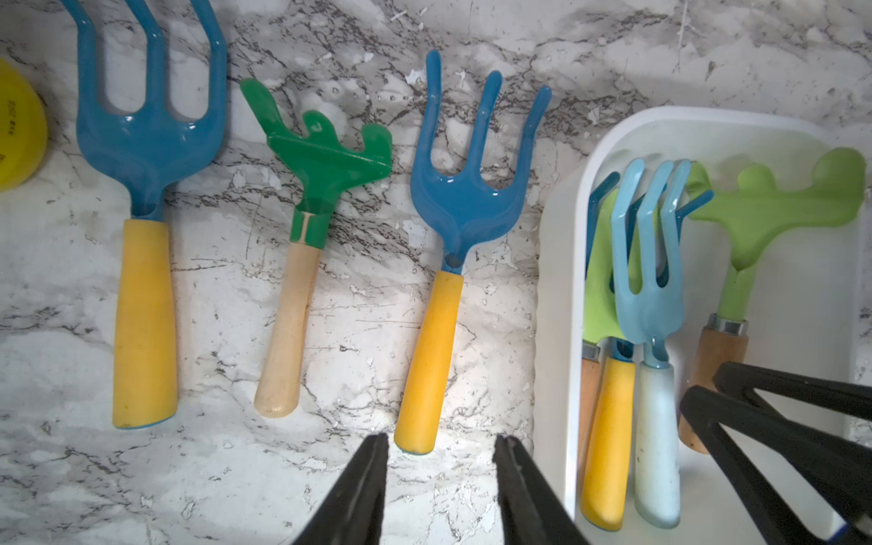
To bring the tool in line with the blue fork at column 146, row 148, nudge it left.
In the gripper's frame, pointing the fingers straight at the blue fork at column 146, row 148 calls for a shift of 15.7 cm to the left and 7.2 cm up.
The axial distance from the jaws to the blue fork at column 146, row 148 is 11.3 cm.
